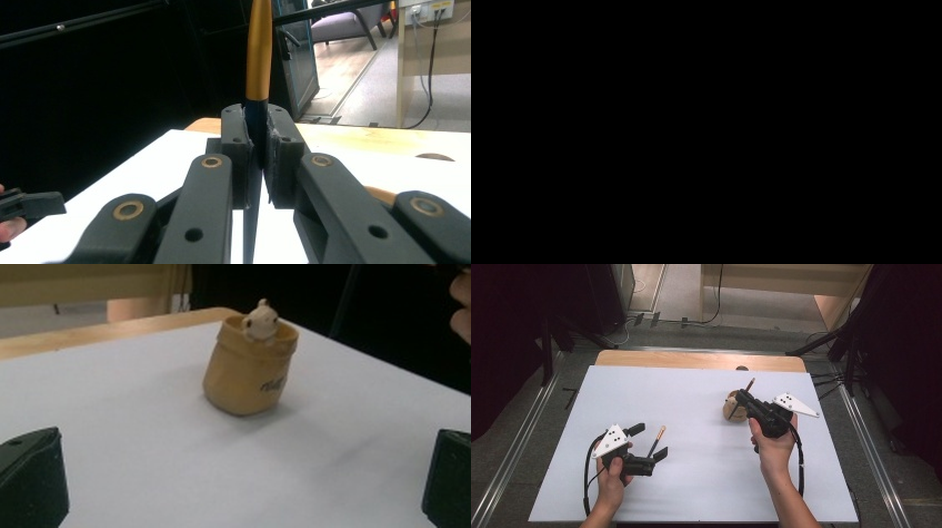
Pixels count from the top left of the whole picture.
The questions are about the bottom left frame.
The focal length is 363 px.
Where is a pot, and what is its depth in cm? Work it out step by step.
Position in the image: (251, 368)
Edges: (233, 415), (268, 305)
Apparent span = √((268 − 233)² + (415 − 305)²) = 115 px
Physical span ≈ 10.2 cm
Depth = focal length × physical span / apparent span = 363 × 10.2 / 115 = 32.2 cm
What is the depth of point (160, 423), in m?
0.32
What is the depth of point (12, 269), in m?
1.36
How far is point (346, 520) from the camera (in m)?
0.26
